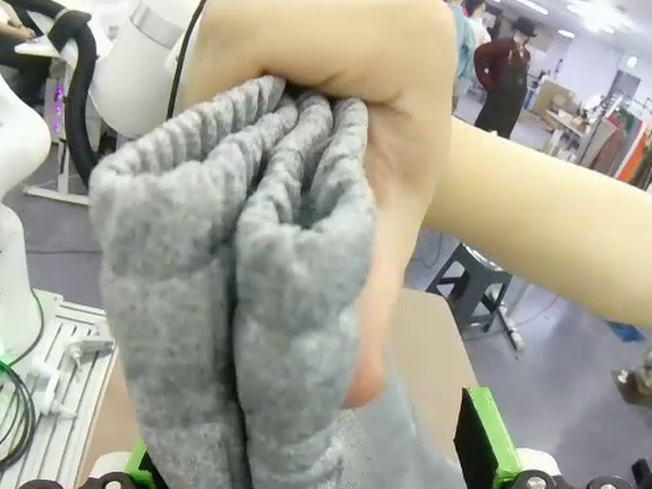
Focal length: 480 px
camera range to the point at (623,343): 2.82 m
depth at the point at (605,32): 5.35 m
the point at (500,59) camera depth: 3.56 m
measured distance the point at (62,392) to the point at (54,439): 0.09 m
the point at (623,343) to the point at (500,59) dist: 2.40 m
Distance (the point at (603,461), the point at (4,363)): 2.38 m
